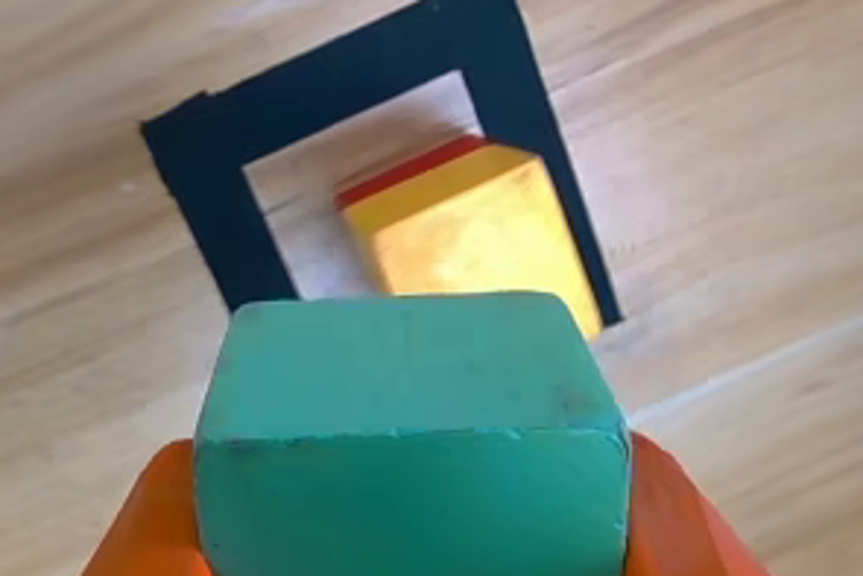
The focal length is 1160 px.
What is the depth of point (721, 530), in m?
0.12
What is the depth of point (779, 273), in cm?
32.7
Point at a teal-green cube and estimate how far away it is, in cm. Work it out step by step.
Pixel: (413, 460)
Edges: (204, 543), (625, 527)
Apparent size = sqrt((625 - 204)**2 + (543 - 527)**2) = 421 px
Physical size ~ 4.2 cm
Distance = focal length * physical size / apparent size = 1160 * 4.2 / 421 = 11.6 cm
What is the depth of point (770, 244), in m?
0.32
